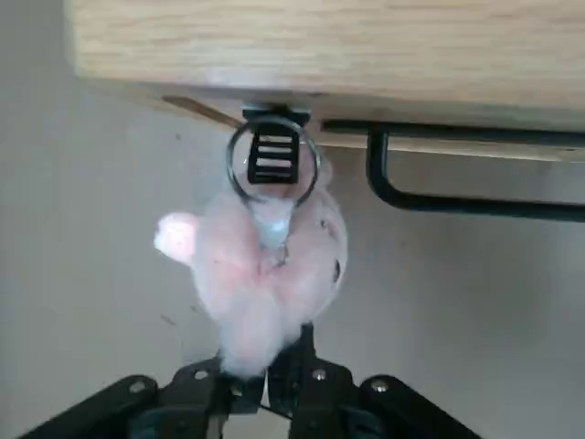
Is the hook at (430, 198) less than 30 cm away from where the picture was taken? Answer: yes
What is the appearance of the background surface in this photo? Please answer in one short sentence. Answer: The background is a plain, greyish surface with a few small marks.
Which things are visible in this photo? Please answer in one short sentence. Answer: The photo shows a fluffy pink plush item with a metal ring, a wooden object, black fittings including a bent bar, and a black gripper.
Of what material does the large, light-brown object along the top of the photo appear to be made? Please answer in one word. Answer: Wood
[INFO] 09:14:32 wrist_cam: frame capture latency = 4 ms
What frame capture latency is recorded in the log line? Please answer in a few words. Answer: 4 ms
